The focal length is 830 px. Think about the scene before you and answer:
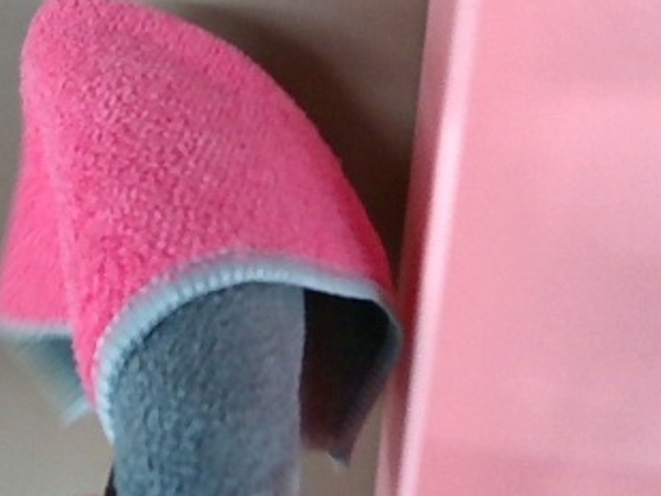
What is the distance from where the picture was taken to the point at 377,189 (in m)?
0.27

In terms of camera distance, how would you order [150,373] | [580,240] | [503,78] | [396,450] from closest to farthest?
[150,373] → [396,450] → [503,78] → [580,240]

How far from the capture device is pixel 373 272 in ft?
0.55

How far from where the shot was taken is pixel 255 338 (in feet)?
0.47

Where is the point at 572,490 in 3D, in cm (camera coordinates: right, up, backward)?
(8.5, -8.5, -31.6)

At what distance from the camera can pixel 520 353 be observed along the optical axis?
292 millimetres

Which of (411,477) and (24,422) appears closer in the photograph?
(411,477)

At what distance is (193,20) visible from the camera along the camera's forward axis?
0.24 m

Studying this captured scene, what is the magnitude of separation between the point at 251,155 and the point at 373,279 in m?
0.04

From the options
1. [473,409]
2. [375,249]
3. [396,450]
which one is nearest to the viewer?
[375,249]

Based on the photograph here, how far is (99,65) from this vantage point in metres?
0.18

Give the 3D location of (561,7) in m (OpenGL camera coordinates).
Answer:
(0.066, 0.070, -0.243)

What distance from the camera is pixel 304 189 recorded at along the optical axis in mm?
170

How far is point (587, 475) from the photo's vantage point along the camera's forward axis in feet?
1.03

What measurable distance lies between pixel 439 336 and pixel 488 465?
5.6 cm

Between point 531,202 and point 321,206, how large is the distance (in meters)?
0.12

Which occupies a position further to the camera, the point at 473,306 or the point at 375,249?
the point at 473,306

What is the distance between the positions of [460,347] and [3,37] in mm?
181

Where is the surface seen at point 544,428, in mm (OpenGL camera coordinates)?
(73, -62, -305)

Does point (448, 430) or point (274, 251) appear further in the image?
point (448, 430)

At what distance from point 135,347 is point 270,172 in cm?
4.9

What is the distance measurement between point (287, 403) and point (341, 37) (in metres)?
0.14

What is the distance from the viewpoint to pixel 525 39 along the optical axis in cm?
24.7
